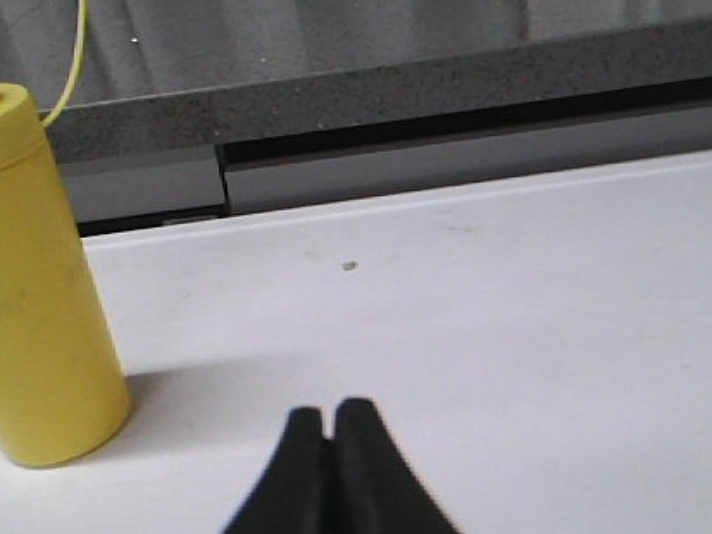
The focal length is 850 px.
Tell me the distance from the viewpoint to pixel 147,211. (Unit: centimeters) Tell me briefly.

Roughly 60.5 cm from the viewpoint.

Find the depth of the seasoning at 7,291. (Unit: centimeters) Tell me briefly.

Roughly 33.1 cm from the viewpoint.

Depth-wise, pixel 421,400 or pixel 631,105: which comes first? Tell me briefly.

Pixel 421,400 is in front.

Estimate the distance from the camera to pixel 128,362. (Unit: centimeters) Tell me briefly.

Looks like 45.5 cm.

Which is at less depth: pixel 616,243 or pixel 681,324? Tell me briefly.

Pixel 681,324 is closer to the camera.

Work out how far pixel 374,464 is from the camera's viewpoint. (Unit: centimeters) Tell me briefly.

About 9.4 cm from the camera.

If you measured straight from the seasoning at 7,291 to pixel 631,105 with a ruler, what would you get? (Unit: centimeters) Tell me briefly.

Just about 43.8 cm.

